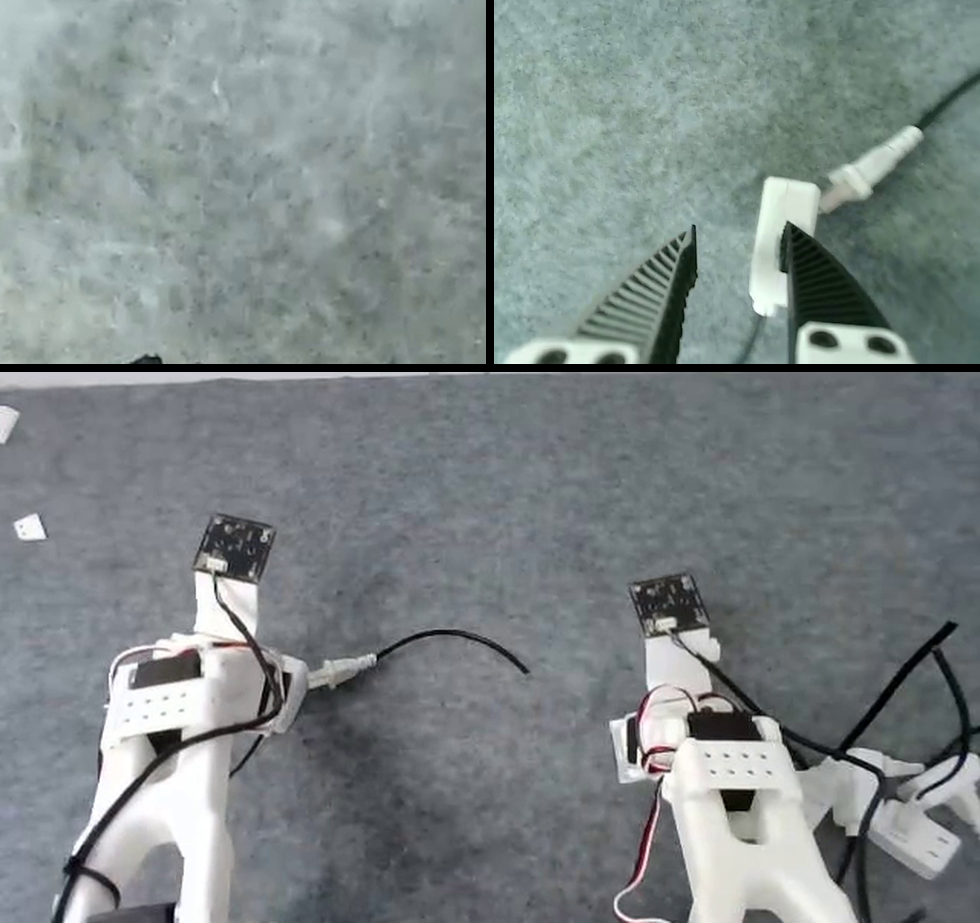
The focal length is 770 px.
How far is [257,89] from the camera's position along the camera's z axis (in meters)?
0.138

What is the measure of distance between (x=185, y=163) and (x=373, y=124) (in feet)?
0.111

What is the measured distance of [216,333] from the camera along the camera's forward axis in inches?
5.45

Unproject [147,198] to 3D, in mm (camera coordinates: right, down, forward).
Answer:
(-17, 3, 137)

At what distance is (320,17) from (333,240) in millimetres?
39

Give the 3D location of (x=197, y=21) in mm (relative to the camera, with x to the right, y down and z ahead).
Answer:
(-8, -27, 138)

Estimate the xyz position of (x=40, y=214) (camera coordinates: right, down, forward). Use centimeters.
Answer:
(-3.6, 0.6, 13.6)

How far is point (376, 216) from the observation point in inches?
5.50

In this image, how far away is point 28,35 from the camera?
0.136 m

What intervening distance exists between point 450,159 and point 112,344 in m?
0.069

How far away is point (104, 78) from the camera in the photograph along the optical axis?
137 mm

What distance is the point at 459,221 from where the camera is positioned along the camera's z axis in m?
0.141

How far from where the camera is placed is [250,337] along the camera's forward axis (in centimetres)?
13.9

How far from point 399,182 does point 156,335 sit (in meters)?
0.052

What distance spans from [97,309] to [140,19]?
0.168ft

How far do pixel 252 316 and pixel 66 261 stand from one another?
1.37 inches

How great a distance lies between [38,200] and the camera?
0.136 metres

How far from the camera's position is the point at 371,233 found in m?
0.140
